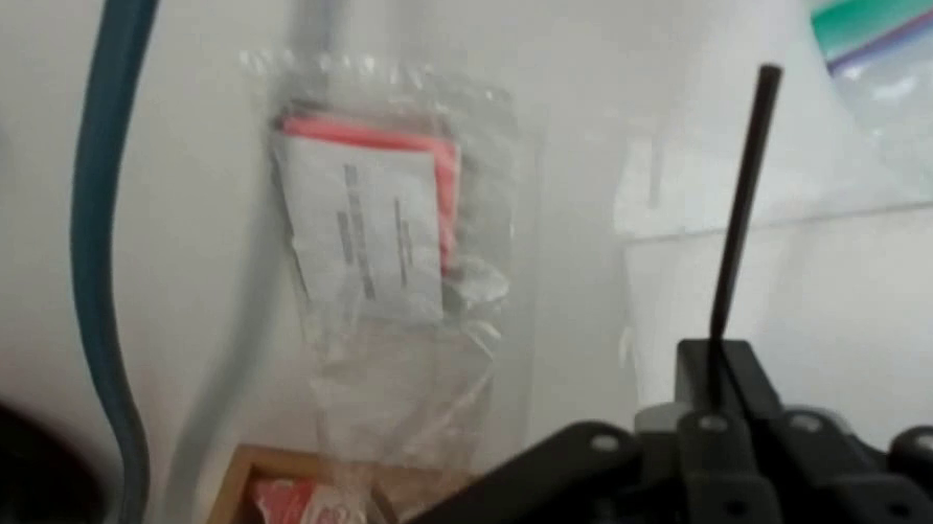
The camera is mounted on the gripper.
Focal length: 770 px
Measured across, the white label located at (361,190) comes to 4.2 cm.
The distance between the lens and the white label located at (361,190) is 20.2 cm.
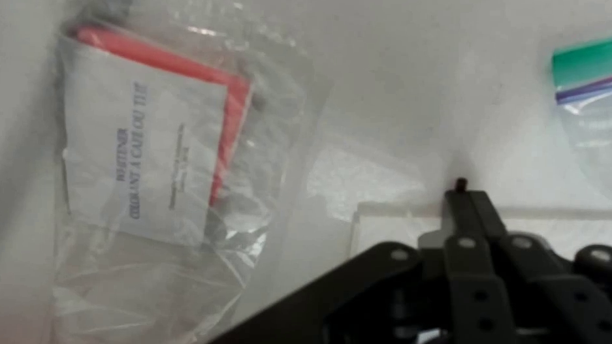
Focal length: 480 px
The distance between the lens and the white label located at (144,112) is 13.4 cm.
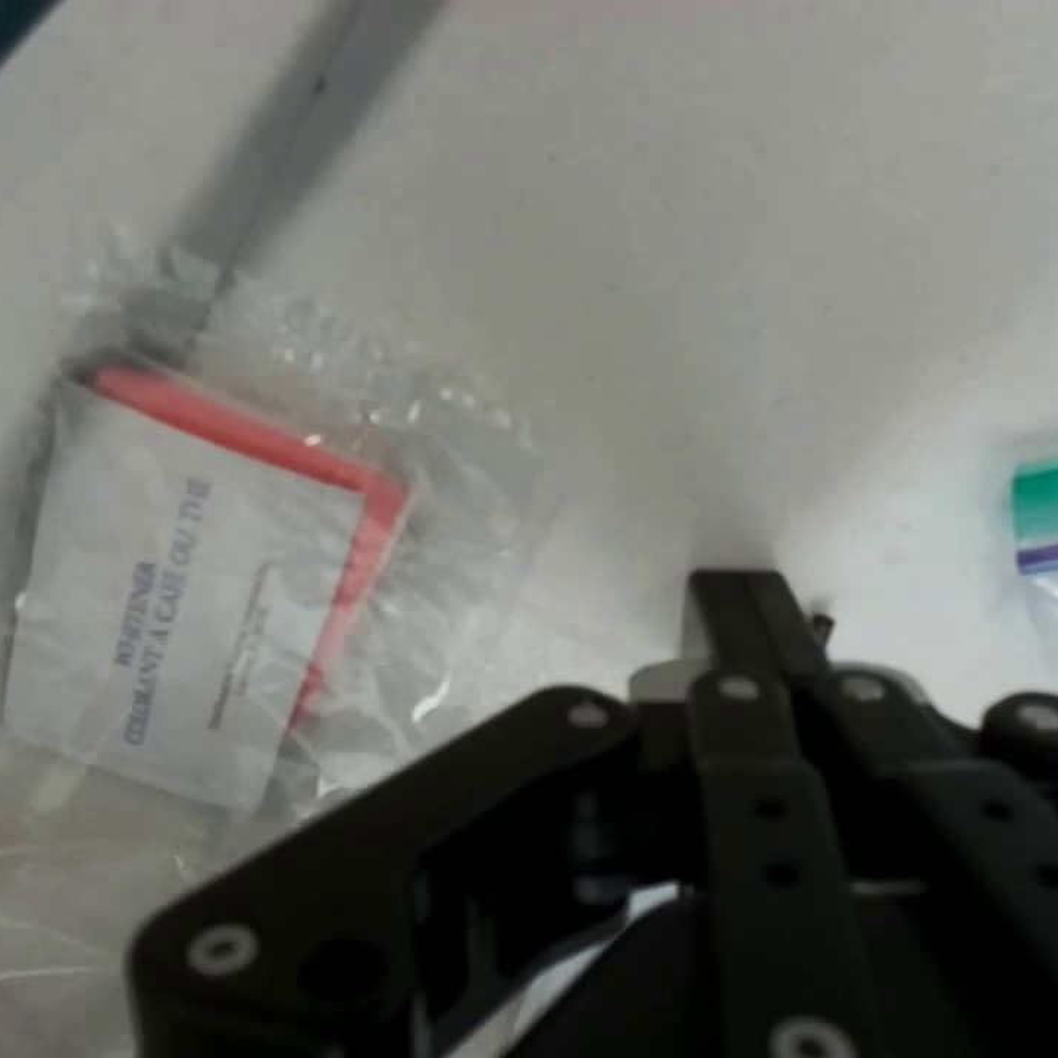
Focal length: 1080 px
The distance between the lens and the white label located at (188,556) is 15.3 cm.
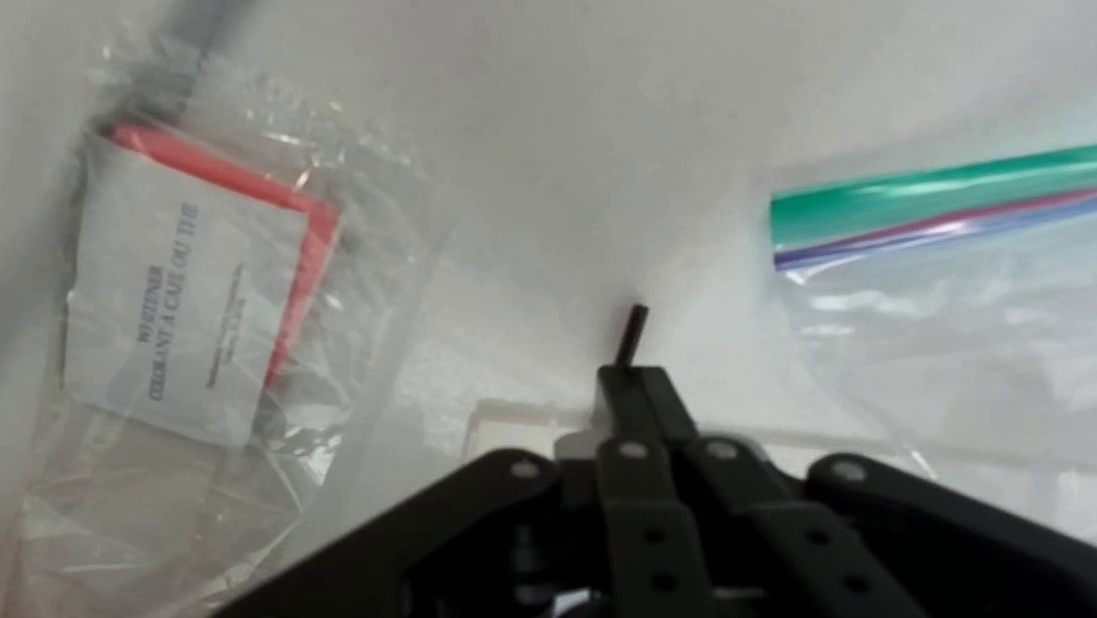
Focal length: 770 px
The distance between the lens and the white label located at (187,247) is 15.4 cm.
